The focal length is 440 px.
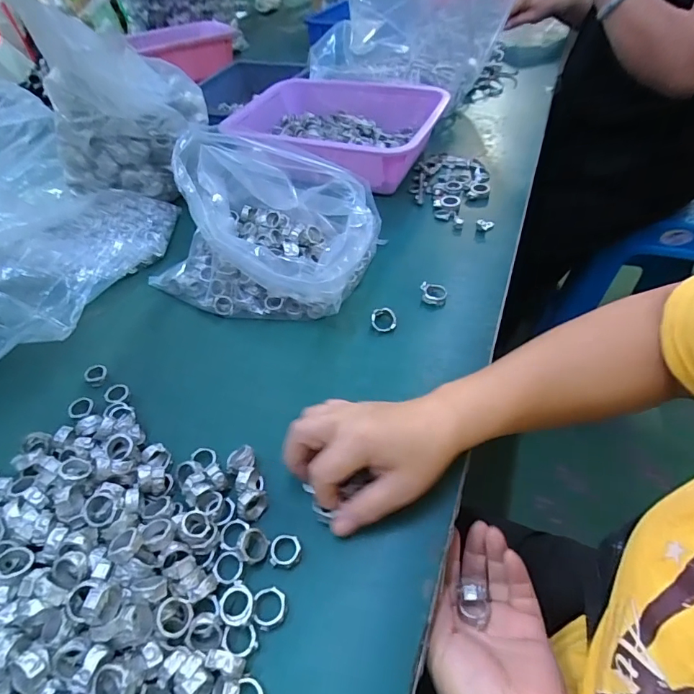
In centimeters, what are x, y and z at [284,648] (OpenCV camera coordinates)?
(-3.9, 18.8, 27.9)

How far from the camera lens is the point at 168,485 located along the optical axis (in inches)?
13.73

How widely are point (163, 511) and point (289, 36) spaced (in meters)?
1.277

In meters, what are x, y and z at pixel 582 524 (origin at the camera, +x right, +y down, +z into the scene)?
(0.519, 0.390, 1.007)

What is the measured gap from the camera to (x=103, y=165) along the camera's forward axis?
0.545 m

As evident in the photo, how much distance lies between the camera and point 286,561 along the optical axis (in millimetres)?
306

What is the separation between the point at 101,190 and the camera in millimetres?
566

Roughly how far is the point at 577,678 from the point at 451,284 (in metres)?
0.347

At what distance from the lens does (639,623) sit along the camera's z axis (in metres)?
0.216

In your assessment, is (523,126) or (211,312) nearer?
(211,312)

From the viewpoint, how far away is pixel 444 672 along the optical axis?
28.0cm

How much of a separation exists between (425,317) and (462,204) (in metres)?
0.207

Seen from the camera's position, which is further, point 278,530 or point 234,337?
point 234,337

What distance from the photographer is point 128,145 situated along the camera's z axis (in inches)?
21.08

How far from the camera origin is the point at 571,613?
0.366m

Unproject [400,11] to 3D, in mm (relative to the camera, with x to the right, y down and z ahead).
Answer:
(94, -592, 764)

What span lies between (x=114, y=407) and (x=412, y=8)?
2.713 ft

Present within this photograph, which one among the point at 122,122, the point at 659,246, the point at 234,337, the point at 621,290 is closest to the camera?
the point at 234,337

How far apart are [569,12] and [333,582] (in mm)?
1107

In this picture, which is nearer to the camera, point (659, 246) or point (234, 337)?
point (234, 337)

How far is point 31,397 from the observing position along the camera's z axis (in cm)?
41.7

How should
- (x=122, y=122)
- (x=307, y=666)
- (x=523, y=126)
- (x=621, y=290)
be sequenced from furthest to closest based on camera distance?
(x=621, y=290) → (x=523, y=126) → (x=122, y=122) → (x=307, y=666)

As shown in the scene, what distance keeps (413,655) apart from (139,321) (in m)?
0.408
